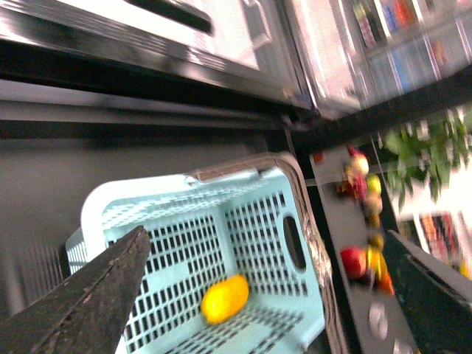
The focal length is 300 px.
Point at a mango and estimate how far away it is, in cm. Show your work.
Pixel: (225, 299)
Edge pixels: (201, 311), (249, 287)
Apparent span = sqrt((249 - 201)^2 + (311 - 287)^2) = 54 px
Real span: about 10.4 cm
Depth = focal length * real span / apparent span = 300 * 10.4 / 54 = 57.8 cm
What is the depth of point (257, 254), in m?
0.578
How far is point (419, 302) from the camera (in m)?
0.080
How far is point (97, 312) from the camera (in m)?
0.072
